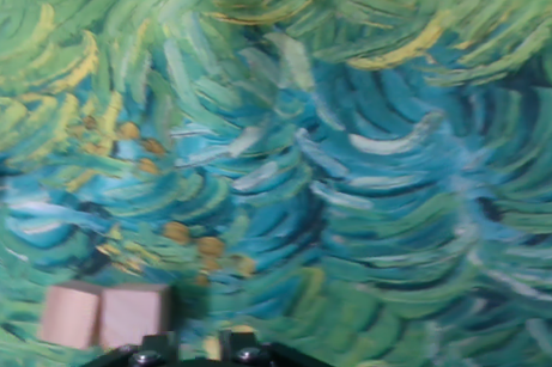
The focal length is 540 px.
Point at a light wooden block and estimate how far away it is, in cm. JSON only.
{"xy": [134, 303], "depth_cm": 28.7}
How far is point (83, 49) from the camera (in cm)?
32.6
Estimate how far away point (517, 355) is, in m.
0.285
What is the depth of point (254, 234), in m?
0.307
